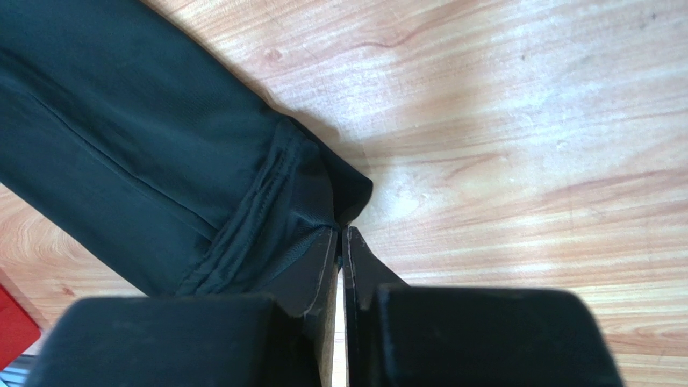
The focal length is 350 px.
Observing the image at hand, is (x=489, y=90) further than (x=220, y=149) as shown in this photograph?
No

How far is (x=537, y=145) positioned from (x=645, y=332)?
0.397 feet

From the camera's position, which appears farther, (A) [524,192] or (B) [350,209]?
(B) [350,209]

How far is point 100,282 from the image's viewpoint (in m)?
0.341

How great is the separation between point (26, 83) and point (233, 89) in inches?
5.99

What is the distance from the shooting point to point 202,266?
0.253m

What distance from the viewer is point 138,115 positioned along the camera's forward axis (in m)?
0.210

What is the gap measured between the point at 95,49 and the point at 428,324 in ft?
0.804

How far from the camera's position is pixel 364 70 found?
16.2 centimetres

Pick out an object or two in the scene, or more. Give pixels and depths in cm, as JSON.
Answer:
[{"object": "hem", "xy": [243, 201], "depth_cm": 21.6}]

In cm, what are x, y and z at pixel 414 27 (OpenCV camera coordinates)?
(3.2, -7.0, 14.6)

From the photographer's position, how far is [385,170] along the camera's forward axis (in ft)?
0.600

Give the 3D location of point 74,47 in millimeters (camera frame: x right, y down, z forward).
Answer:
(-157, -86, 203)

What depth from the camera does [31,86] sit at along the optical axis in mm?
222

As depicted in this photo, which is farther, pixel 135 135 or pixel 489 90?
pixel 135 135

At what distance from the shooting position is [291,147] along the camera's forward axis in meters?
0.188

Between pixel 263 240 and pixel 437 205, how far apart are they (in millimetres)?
111

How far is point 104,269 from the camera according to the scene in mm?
327
